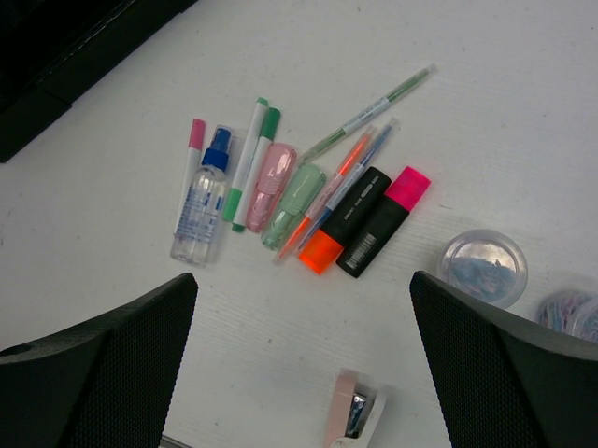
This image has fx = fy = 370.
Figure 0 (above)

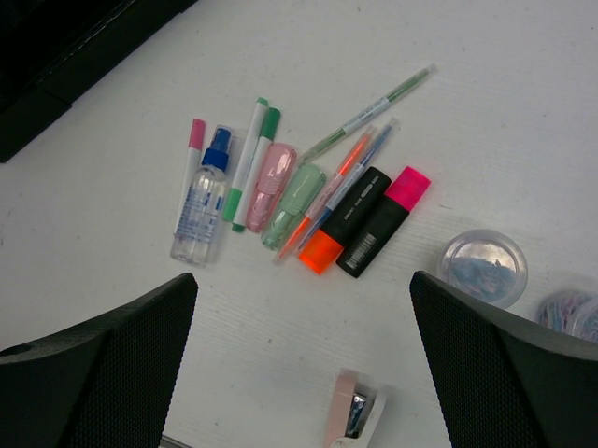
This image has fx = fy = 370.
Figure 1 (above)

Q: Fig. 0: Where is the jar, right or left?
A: right
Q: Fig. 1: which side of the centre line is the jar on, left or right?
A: right
